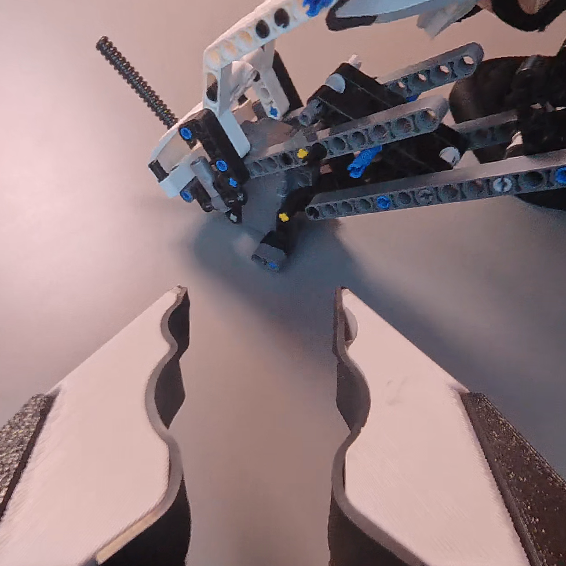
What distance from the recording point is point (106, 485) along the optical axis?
7.0 cm

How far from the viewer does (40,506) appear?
0.066 metres

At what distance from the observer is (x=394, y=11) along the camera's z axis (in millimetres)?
163

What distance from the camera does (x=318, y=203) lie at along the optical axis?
20.2cm

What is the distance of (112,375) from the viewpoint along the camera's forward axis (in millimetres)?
96

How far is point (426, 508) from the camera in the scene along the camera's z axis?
6.8cm
